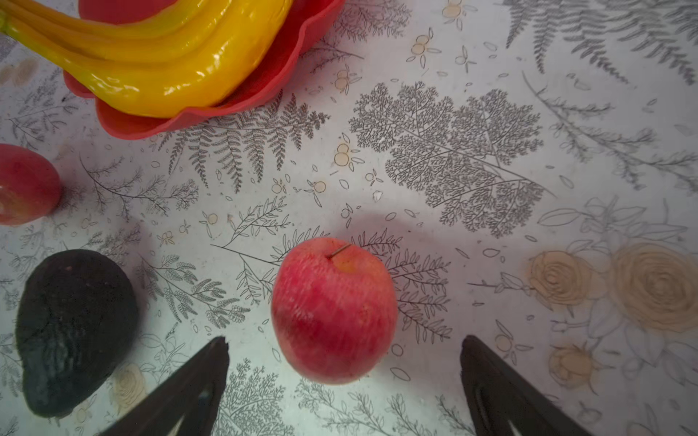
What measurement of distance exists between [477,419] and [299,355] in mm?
69

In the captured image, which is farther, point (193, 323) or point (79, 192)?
point (79, 192)

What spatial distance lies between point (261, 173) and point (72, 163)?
0.21m

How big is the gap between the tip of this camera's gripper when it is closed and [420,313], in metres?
0.07

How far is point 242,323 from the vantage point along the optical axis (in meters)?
0.16

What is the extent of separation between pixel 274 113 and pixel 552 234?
202mm

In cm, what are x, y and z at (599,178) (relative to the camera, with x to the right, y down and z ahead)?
(14.2, -1.7, 13.6)

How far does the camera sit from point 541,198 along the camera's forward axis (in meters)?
0.14

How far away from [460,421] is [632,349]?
0.09 metres

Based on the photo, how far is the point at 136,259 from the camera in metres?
0.20

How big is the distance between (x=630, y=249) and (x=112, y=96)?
317 mm

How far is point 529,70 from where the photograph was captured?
15.9cm

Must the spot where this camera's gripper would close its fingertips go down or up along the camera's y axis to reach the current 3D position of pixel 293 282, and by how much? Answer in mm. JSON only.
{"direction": "up", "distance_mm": 20}

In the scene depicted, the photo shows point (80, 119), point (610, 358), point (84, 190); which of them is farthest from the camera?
point (80, 119)

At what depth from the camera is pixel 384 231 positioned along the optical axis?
0.514ft

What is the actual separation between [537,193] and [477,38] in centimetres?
11.1

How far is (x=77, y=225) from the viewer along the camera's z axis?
0.727ft

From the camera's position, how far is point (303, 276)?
0.11 meters

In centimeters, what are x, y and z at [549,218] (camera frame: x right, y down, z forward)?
(11.5, 0.4, 13.7)

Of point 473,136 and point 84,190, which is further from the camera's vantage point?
point 84,190

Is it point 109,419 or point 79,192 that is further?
point 79,192

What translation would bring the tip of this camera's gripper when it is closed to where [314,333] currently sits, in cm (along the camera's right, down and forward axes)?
(-1.2, -0.3, 0.8)

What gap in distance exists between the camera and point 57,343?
14.1cm

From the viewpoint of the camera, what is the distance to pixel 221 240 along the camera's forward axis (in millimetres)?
183

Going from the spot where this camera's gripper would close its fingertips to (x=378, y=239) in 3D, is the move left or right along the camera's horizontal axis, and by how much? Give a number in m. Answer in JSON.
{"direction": "right", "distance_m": 0.023}

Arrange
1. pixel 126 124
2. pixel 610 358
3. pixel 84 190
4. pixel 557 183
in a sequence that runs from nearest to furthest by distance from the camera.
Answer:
pixel 610 358, pixel 557 183, pixel 126 124, pixel 84 190

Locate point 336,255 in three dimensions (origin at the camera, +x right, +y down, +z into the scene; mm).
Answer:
(-4, 20, 120)
